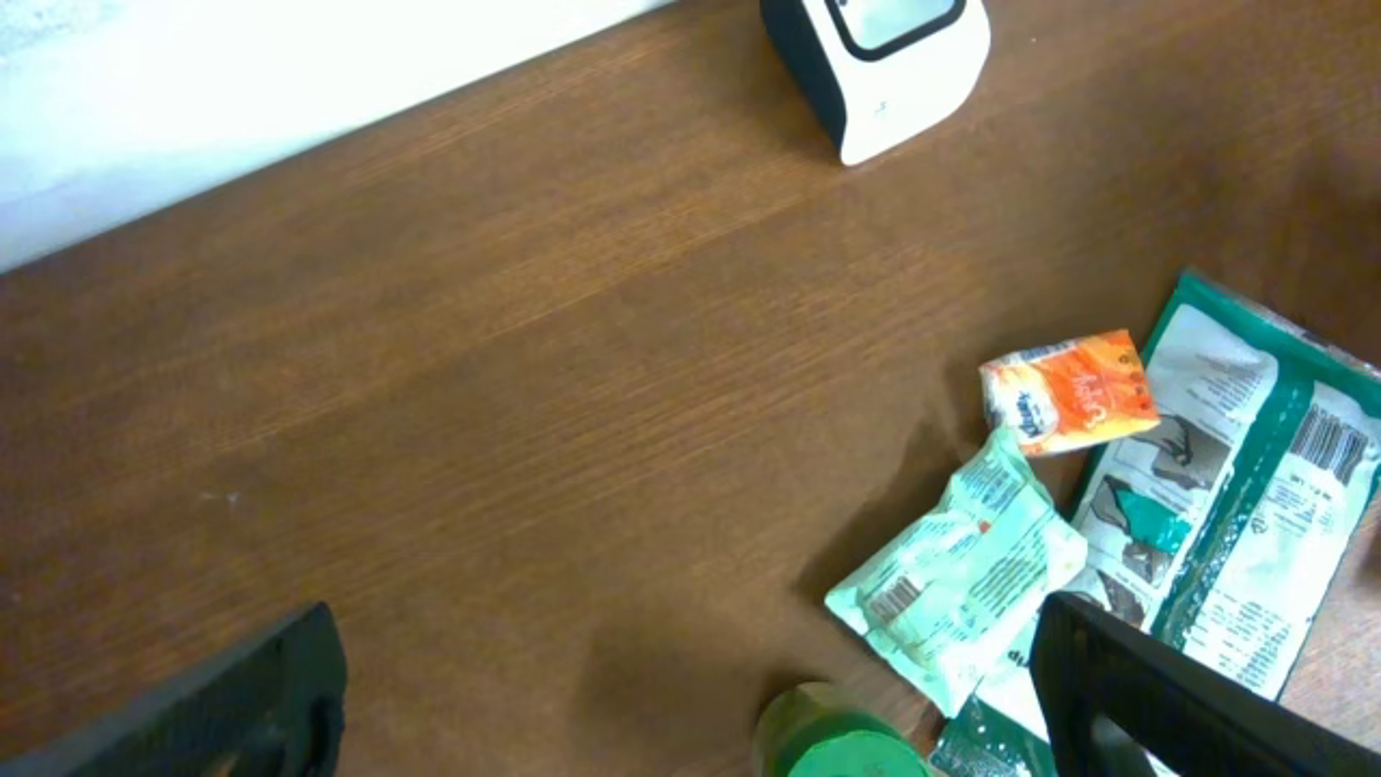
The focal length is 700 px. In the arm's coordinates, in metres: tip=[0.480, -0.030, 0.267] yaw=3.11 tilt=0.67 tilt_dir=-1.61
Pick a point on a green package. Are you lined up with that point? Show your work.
Green package: at (941, 596)
Spot straight below the gripper: (685, 568)
Error right in the image ≈ 0.124 m
Error up in the image ≈ -0.011 m
Image right, in the arm's axes = (cos(yaw), sin(yaw)) = (cos(3.11), sin(3.11)) = (-1.000, 0.032)
Image up, in the arm's axes = (-sin(yaw), cos(yaw)) = (-0.032, -1.000)
Move = error right · image right + error up · image up = 0.124 · (-1.000, 0.032) + (-0.011) · (-0.032, -1.000) = (-0.124, 0.015) m
Target = tip + move = (0.480, -0.030) + (-0.124, 0.015) = (0.356, -0.015) m
Distance to move = √((-0.124)² + 0.015²) = 0.125 m
Lined up (within 0.02 m)? 0.125 ≥ 0.02, so no
